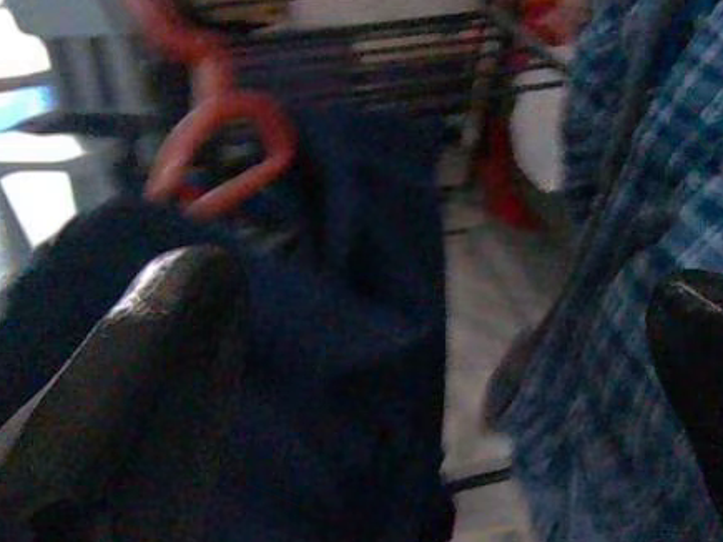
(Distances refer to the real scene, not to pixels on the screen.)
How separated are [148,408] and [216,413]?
0.023 m

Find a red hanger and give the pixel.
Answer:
(203, 95)

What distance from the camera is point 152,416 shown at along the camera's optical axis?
0.068m

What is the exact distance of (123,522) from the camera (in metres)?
0.064

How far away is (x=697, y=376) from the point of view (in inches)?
3.39

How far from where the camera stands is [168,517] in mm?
74

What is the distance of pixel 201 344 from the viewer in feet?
0.271

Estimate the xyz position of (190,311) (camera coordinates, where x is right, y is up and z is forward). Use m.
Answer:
(-0.020, -0.005, 0.081)

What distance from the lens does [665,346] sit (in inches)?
3.72

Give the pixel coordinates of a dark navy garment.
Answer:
(324, 398)

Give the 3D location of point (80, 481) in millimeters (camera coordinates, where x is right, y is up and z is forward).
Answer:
(-24, -18, 59)

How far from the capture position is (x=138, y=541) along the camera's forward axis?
0.068 metres

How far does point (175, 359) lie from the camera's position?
0.244ft
